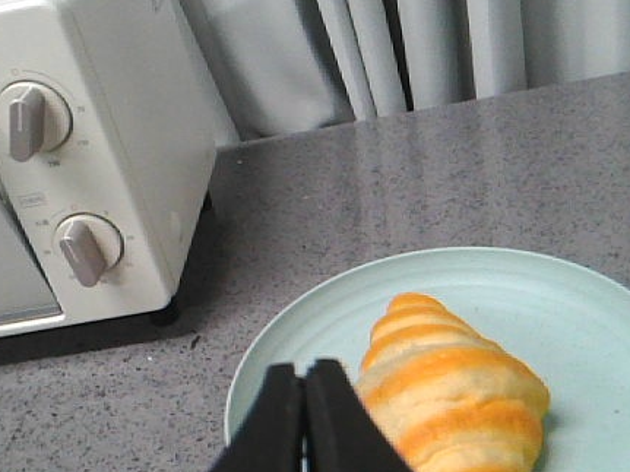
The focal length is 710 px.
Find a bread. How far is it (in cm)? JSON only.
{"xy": [458, 405], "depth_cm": 27.5}
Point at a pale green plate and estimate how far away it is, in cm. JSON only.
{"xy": [617, 371], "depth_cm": 32.3}
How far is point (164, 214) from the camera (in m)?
0.418
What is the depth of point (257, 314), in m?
0.431
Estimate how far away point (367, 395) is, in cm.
29.8
